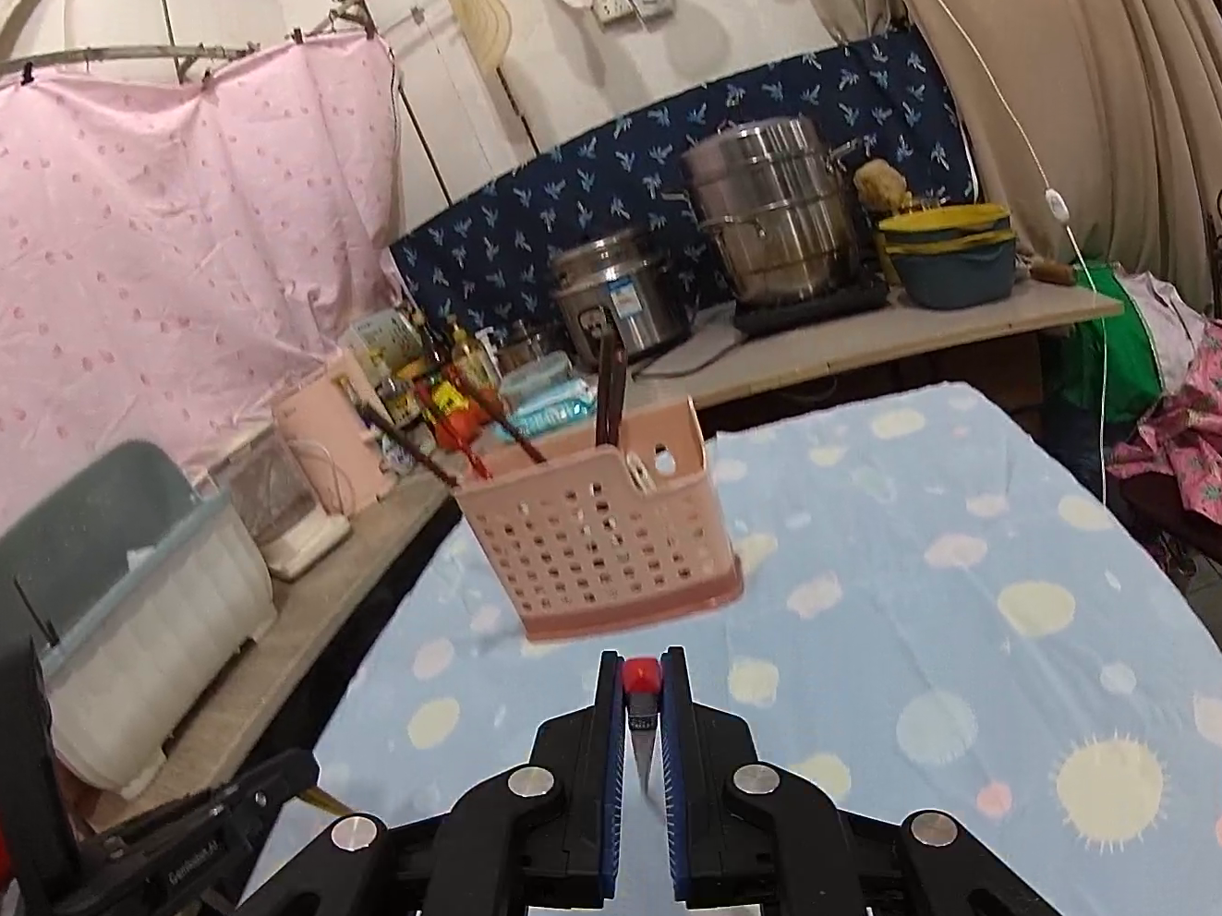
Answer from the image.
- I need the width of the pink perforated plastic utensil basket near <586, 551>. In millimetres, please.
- My estimate is 180mm.
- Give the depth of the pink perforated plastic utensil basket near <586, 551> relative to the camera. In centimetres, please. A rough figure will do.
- Depth: 42cm.
